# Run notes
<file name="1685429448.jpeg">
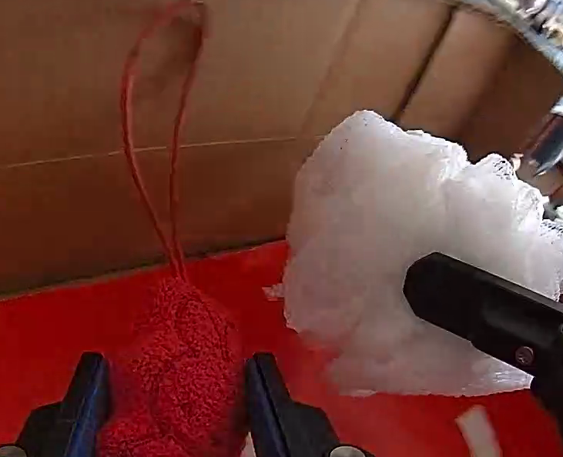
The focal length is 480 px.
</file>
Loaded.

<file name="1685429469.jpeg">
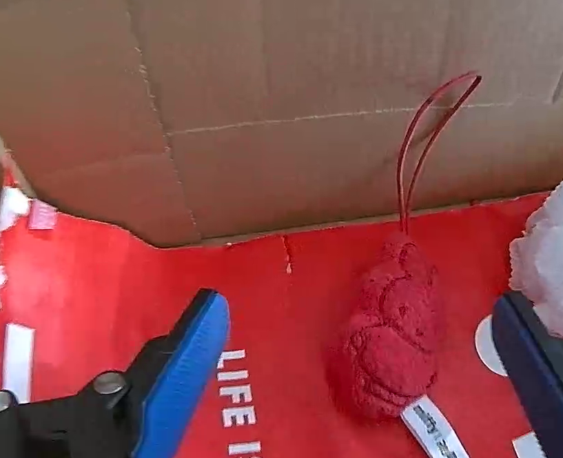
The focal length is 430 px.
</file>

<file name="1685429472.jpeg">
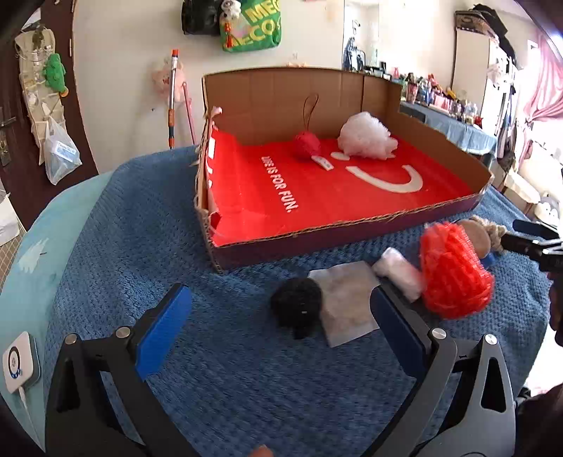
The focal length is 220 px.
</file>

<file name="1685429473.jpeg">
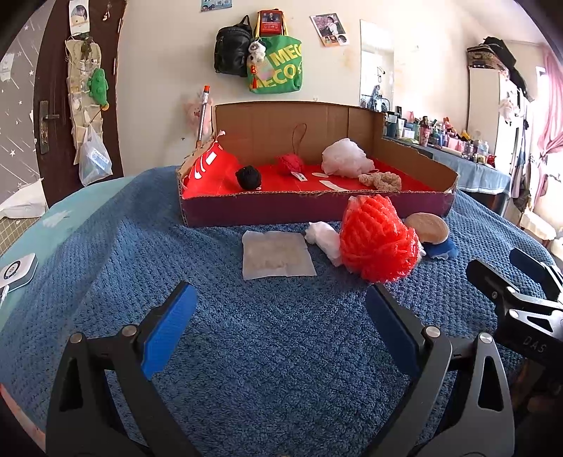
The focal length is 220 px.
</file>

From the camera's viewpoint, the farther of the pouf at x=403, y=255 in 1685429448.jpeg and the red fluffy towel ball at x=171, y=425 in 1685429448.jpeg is the pouf.
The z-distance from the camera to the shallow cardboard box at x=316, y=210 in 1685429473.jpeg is 22.4 centimetres.
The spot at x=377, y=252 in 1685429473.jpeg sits 13.3 centimetres from the camera.
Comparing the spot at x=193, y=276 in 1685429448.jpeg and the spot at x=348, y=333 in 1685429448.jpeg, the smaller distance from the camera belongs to the spot at x=348, y=333 in 1685429448.jpeg.
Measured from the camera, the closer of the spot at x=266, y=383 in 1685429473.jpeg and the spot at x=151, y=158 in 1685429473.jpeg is the spot at x=266, y=383 in 1685429473.jpeg.
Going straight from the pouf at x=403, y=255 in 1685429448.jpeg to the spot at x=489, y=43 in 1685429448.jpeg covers 12.3 centimetres.
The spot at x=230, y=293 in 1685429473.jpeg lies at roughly 14.7 centimetres from the camera.
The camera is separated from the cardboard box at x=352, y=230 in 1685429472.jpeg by 16.2 centimetres.
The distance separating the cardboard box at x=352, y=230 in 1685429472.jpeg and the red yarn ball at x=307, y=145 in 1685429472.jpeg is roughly 17.8 centimetres.
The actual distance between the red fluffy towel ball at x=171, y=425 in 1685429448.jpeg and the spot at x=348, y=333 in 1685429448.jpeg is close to 6.2 centimetres.
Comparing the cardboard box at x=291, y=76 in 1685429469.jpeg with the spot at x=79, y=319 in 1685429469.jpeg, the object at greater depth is the spot at x=79, y=319 in 1685429469.jpeg.
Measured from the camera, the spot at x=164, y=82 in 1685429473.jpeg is 105.4 centimetres away.
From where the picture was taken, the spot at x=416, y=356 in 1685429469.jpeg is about 14.0 centimetres away.
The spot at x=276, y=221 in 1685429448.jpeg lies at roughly 21.4 centimetres from the camera.
